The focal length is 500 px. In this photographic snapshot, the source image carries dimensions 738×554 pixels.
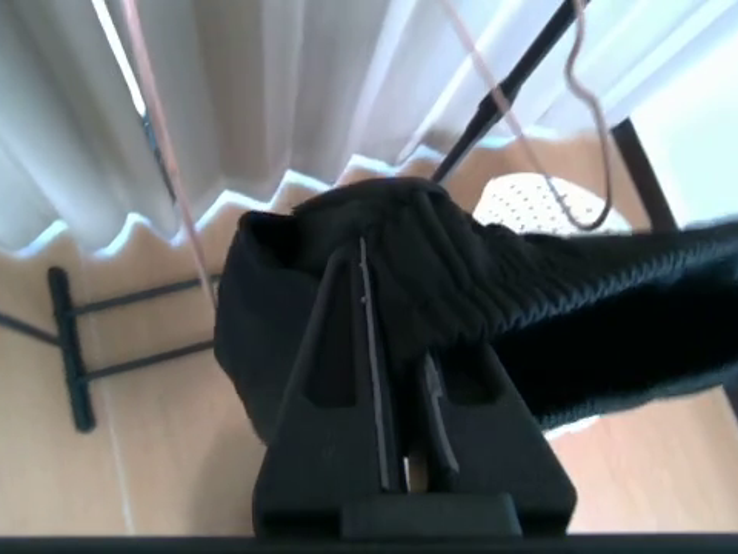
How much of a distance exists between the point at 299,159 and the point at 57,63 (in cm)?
65.6

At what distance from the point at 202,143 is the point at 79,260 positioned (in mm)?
495

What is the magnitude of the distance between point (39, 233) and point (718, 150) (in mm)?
1787

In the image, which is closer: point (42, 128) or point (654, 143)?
point (42, 128)

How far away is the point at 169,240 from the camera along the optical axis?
129.9 cm

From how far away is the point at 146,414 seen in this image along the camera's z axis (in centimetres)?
117.4

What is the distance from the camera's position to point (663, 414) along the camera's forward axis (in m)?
1.462

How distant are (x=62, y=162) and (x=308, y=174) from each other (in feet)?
2.079

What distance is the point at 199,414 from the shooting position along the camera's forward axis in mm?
1200

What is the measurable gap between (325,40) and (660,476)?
4.590 ft

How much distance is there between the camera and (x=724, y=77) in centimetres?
135.6

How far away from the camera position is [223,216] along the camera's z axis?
1348 millimetres

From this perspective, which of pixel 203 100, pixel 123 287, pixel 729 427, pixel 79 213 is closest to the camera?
pixel 203 100

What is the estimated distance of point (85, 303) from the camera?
1.203 m

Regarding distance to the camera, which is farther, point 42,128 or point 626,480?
point 626,480

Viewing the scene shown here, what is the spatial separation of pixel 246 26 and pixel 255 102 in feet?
0.610

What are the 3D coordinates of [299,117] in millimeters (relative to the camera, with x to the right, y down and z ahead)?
(-157, -358, 1123)

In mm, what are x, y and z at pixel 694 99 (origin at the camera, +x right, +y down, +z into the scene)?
(914, -501, 1448)

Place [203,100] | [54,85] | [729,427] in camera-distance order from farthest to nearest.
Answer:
[729,427], [203,100], [54,85]

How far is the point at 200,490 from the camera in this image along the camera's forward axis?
1157 mm

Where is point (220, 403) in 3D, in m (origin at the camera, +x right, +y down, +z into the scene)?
(-0.364, 0.310, 1.218)

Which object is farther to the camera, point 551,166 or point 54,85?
point 551,166

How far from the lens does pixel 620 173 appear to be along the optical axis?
1690mm
